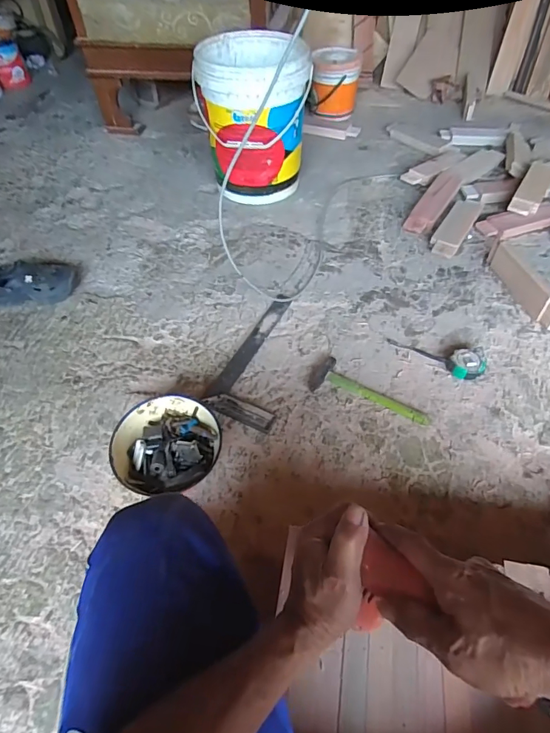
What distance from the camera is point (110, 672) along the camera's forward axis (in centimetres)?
34.3

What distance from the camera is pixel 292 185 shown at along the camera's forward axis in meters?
1.356

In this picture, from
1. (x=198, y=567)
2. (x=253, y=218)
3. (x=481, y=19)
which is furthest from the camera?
(x=481, y=19)

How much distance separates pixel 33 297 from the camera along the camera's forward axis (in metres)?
1.039

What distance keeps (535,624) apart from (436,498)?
1.629 feet

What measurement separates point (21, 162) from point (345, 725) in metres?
1.865

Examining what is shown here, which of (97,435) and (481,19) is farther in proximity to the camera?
(481,19)

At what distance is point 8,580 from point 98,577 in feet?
1.372

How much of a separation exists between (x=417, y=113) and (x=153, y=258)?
120.0 cm

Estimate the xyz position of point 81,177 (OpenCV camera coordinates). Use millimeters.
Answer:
(-669, -653, 1482)

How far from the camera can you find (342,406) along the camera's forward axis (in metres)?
0.866

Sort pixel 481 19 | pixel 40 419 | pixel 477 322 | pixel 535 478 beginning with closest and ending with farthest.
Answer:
pixel 535 478, pixel 40 419, pixel 477 322, pixel 481 19

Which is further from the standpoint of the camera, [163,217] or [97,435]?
[163,217]

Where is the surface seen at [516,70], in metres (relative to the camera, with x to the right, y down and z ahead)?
(0.965, -1.183, 1.714)

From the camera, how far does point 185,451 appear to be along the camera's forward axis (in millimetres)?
750

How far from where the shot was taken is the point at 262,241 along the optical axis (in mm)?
1204

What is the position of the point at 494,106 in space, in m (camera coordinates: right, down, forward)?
(0.859, -1.018, 1.680)

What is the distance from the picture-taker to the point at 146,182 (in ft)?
4.728

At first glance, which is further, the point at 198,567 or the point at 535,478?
the point at 535,478

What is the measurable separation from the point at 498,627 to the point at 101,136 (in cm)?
193.3

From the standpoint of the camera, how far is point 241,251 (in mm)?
1176

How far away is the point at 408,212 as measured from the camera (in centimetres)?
127.1

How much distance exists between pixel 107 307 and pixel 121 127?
1038 mm
